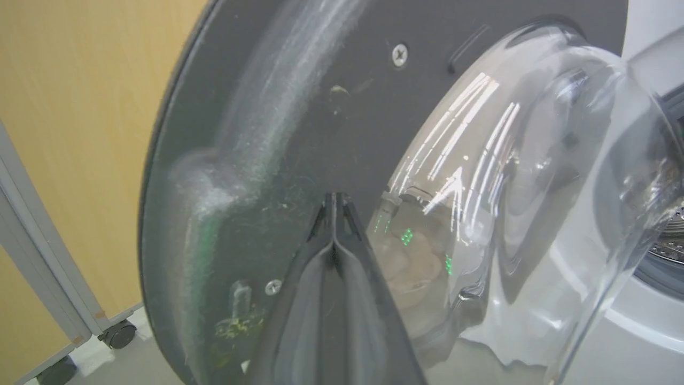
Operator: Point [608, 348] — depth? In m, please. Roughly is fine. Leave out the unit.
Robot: 0.40
